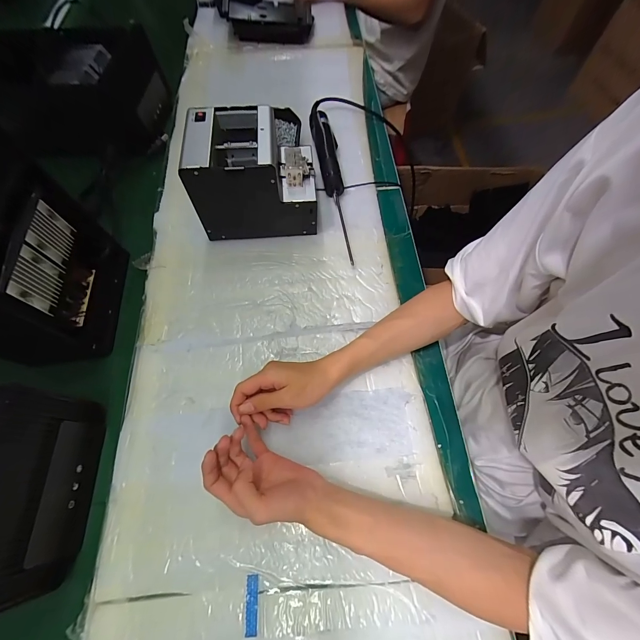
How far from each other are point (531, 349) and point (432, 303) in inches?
4.88

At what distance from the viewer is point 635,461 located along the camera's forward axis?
211 mm

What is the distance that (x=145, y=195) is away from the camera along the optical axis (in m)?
0.596

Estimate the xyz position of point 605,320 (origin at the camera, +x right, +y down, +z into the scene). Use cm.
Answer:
(21.4, 0.1, 23.2)

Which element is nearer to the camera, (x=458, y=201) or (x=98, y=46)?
(x=98, y=46)

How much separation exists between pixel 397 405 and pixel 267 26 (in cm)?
91.2

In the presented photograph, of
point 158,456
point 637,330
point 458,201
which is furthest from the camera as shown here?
point 458,201

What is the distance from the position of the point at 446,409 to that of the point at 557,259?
0.229m

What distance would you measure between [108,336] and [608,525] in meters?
0.594

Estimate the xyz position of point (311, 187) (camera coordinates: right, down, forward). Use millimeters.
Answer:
(-13, -204, 475)

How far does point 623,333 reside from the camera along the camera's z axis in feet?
0.731

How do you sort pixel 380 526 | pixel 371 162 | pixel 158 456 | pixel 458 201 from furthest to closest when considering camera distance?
pixel 458 201, pixel 371 162, pixel 158 456, pixel 380 526

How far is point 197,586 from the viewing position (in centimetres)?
32.5

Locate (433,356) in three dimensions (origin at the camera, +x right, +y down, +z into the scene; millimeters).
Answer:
(165, 52, 448)

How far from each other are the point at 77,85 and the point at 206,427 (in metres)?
0.632

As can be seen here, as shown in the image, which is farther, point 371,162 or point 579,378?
point 371,162

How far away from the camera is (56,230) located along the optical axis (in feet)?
1.343

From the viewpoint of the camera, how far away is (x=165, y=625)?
0.312 meters

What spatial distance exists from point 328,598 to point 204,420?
0.237 metres

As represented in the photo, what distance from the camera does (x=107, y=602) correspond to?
321 mm

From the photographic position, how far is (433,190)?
1.181m

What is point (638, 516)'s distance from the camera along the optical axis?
0.212 meters
